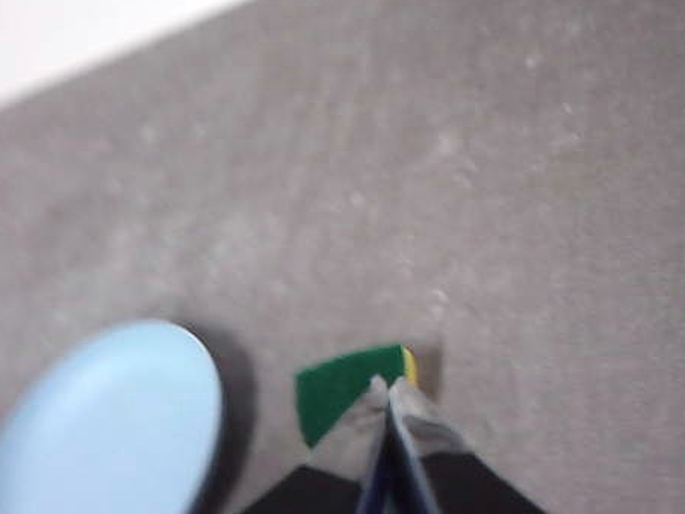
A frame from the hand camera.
Relative to the camera, the spot at pixel (58, 266) is deeper than the spot at pixel (457, 272) by 24.4 cm.
The estimated distance from the spot at pixel (58, 266) to the spot at pixel (313, 120) is 27.7 cm.
The range from the camera to the spot at pixel (65, 310) is 60.1 cm.
